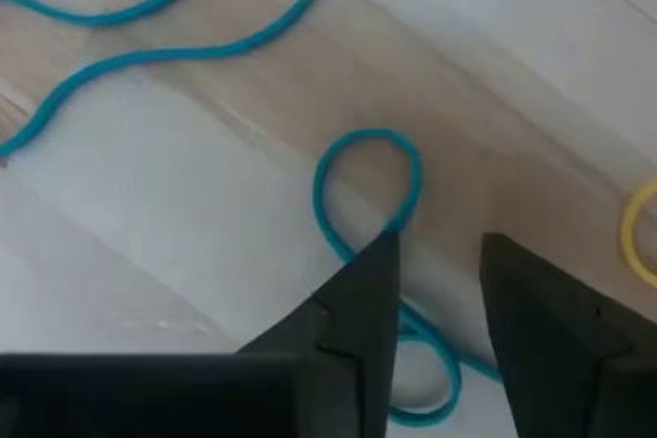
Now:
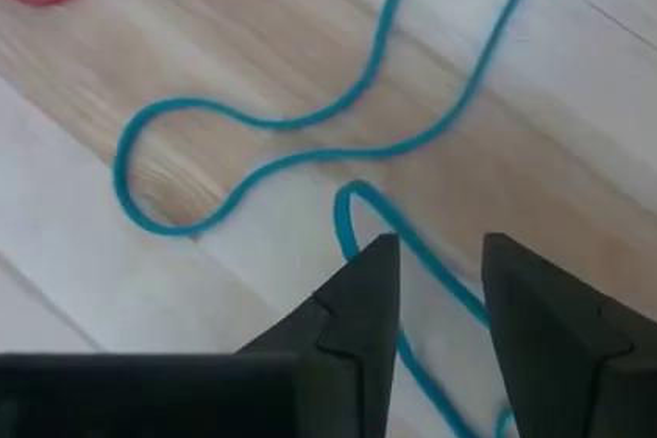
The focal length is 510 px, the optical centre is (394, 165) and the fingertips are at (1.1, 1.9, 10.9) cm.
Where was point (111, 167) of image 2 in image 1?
out of view
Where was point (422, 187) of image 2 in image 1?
[269, 92]
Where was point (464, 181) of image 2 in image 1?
[317, 83]
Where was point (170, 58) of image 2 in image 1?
out of view
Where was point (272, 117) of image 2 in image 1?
[86, 11]
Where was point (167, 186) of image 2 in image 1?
out of view
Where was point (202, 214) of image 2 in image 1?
[7, 132]
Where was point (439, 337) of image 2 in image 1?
[287, 262]
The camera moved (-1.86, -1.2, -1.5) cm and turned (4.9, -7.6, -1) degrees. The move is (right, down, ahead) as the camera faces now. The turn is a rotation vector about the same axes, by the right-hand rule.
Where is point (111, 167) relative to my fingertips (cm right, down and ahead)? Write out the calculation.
In image 1: out of view, so can't triangulate
Depth ~ 14.4 cm
Right of the camera = (x - centre x) * depth / focal length = (111 - 394) * 14.4 / 510 = -8.0 cm
Down from the camera = (y - centre y) * depth / focal length = (167 - 165) * 14.4 / 510 = 0.1 cm
Offset = (right, down, depth) - fingertips = (-8.0, 0.1, 14.4) - (1.1, 1.9, 10.9) = (-9.1, -1.8, 3.5) cm
Between the fingers? no
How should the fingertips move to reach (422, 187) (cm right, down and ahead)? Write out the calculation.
In image 1: (269, 92)
Lens distortion: small
With the camera's turn undone = (269, 92) rotated by (-4.9, 7.6, 1) degrees = (341, 136)
Parallax in x = 341 - 422 = -81 px
Pixels from centre = 341 - 394 = -53 px
Depth = (focal length * move right - pixels from centre * move ahead) / parallax = (510 * (-1.86) - (-53) * (-1.5)) / (-81) = (-948.6 - 79.5) / (-81) = -1028.1 / (-81) = 12.7 cm
Right of the camera = (x - centre x) * depth / focal length = (422 - 394) * 12.7 / 510 = 0.7 cm
Down from the camera = (y - centre y) * depth / focal length = (187 - 165) * 12.7 / 510 = 0.5 cm
Offset = (right, down, depth) - fingertips = (0.7, 0.5, 12.7) - (1.1, 1.9, 10.9) = (-0.4, -1.4, 1.8) cm
Between the fingers? no
